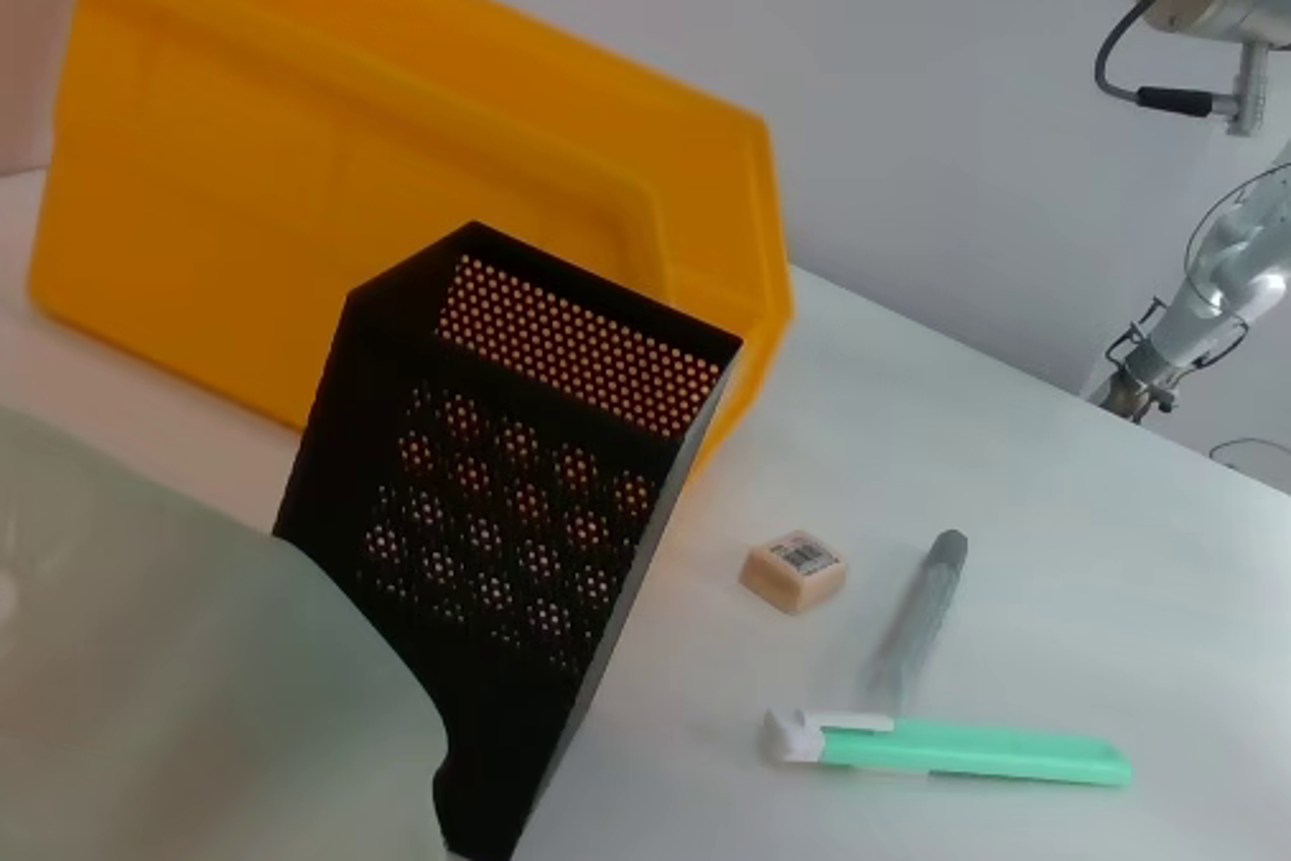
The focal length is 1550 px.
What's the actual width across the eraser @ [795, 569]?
2.9 cm.
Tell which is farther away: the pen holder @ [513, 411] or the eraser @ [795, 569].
The eraser.
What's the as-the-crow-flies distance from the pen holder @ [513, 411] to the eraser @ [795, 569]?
20.1 cm.
